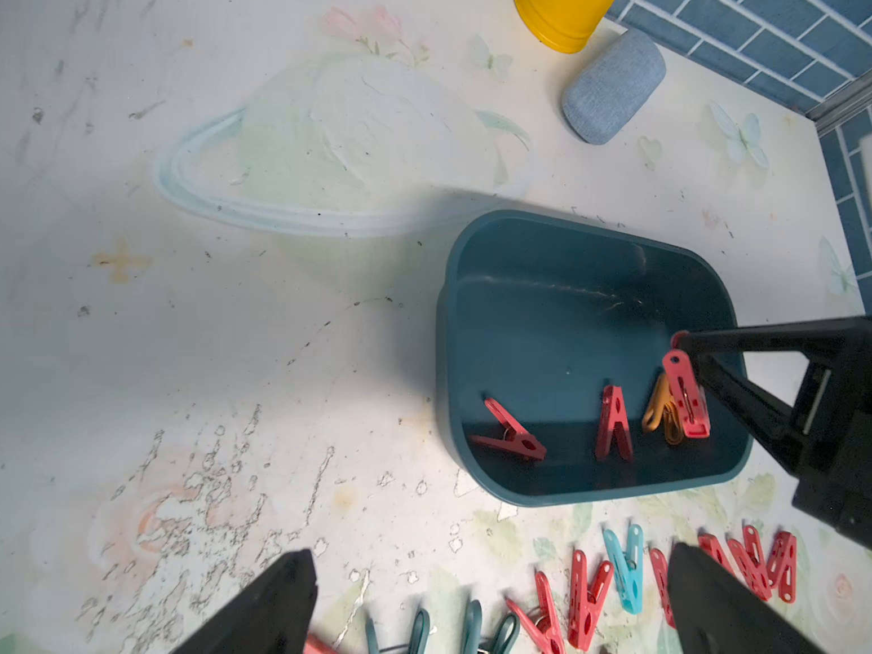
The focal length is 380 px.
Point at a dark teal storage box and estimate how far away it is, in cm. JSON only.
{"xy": [567, 303], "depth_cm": 31.9}
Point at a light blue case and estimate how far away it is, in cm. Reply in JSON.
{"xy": [605, 96], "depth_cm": 35.1}
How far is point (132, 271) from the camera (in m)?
0.207
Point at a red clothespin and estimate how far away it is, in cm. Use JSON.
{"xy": [587, 599], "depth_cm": 26.5}
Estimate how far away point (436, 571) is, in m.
0.238
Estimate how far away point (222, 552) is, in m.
0.198
